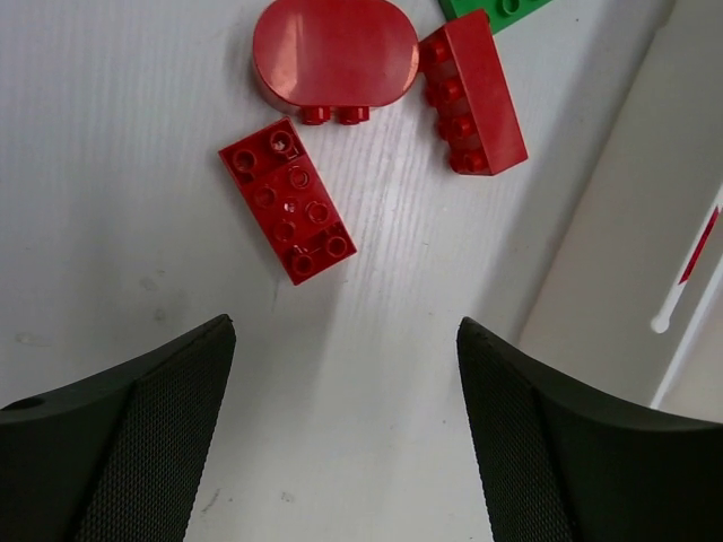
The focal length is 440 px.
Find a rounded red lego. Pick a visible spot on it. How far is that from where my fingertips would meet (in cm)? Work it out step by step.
Where the fingertips would meet: at (343, 327), depth ≈ 14.9 cm
Rounded red lego: at (342, 57), depth ≈ 16.3 cm
Ahead = object depth - fingertip depth = 16.3 - 14.9 = 1.4 cm
Right of the fingertips ≈ -0.1 cm
Down from the fingertips ≈ -9.8 cm
Straight-line distance = √(ahead² + right² + down²) = √(1.4² + (-0.1)² + (-9.8)²) = 9.9 cm
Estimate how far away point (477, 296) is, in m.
0.236
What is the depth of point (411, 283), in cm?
22.5
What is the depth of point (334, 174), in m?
0.203
